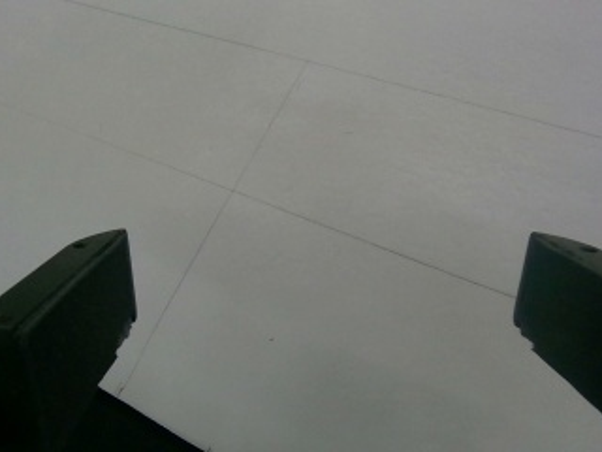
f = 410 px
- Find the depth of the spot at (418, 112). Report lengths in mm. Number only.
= 218
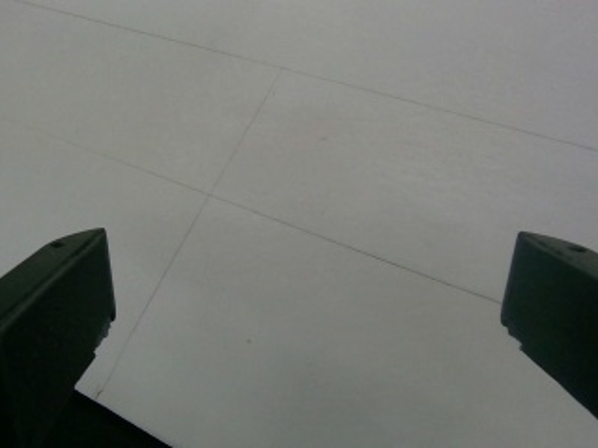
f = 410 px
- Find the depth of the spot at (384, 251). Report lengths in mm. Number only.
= 192
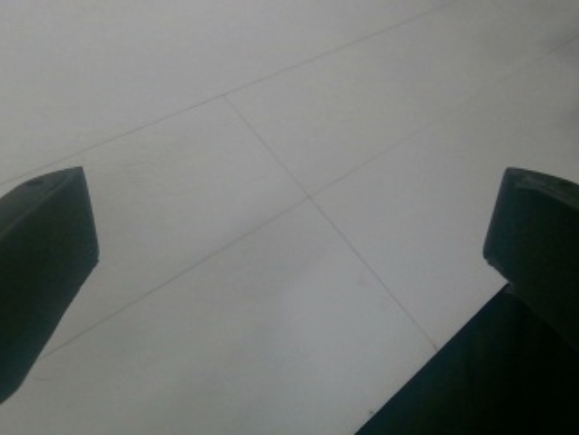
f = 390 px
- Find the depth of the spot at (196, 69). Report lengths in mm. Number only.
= 266
